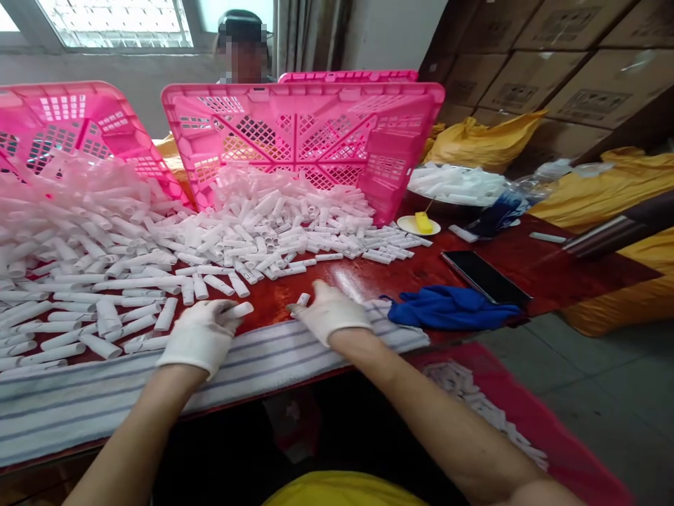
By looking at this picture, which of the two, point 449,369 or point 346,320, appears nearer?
point 346,320

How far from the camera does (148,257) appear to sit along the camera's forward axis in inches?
14.62

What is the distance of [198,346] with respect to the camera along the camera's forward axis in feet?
0.720

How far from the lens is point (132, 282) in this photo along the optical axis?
32.6 centimetres

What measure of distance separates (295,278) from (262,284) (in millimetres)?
69

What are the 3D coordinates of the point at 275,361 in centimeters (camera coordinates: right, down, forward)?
(-8.9, 20.9, 30.6)

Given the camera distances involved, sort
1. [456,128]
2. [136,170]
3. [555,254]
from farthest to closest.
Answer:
[456,128] > [555,254] > [136,170]

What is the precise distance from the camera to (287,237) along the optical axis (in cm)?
48.4

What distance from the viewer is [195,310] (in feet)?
0.852

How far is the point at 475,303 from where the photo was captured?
0.453 metres

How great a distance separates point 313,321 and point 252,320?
5.05 inches

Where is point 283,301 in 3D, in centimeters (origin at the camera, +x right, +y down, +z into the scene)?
(-10.1, 12.0, 39.9)

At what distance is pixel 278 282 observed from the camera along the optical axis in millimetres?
429

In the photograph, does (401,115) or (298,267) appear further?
(401,115)

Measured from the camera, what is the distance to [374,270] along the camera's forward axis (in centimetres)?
50.2

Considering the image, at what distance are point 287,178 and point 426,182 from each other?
1.217 feet

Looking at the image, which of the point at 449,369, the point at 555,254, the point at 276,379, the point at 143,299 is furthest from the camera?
the point at 449,369

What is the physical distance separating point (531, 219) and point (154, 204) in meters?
1.033

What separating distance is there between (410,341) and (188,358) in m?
0.304

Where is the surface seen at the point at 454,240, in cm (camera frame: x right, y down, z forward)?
(27.9, -4.2, 64.0)

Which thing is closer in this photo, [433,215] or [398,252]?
[398,252]

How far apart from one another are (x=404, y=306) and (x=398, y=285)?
0.075 metres

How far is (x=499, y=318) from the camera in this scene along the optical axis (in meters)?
0.452
